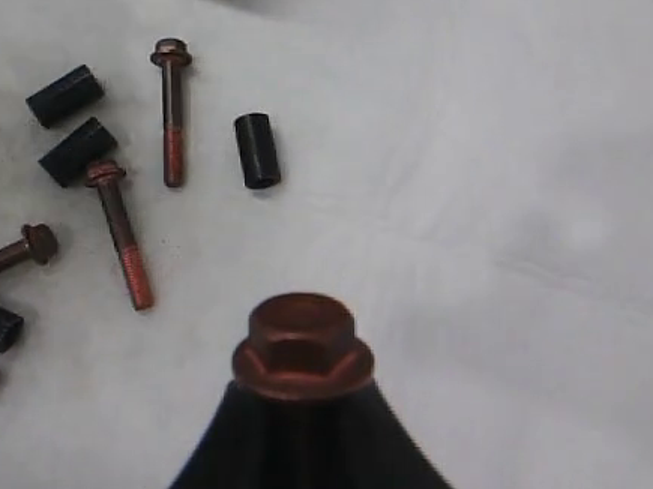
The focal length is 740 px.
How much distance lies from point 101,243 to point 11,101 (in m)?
0.09

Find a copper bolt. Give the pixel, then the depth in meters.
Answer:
(302, 342), 0.100 meters

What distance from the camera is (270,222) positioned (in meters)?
0.35

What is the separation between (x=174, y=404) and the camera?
1.102 ft

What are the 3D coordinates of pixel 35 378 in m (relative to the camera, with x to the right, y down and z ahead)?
(-0.133, 0.061, 0.337)

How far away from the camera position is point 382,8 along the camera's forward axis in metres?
0.38

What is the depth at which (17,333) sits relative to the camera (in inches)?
13.18

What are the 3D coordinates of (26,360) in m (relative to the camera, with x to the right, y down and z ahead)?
(-0.138, 0.053, 0.338)

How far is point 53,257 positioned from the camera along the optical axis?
1.141 ft

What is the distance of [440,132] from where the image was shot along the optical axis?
0.36 metres

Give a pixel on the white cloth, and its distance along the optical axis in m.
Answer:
(530,98), 0.369 m

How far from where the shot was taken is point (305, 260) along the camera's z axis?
0.35 m

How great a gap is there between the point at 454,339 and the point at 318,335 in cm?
25.3

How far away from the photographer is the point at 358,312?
0.35 meters

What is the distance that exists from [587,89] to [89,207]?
0.25 m

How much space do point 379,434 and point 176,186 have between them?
0.27 m
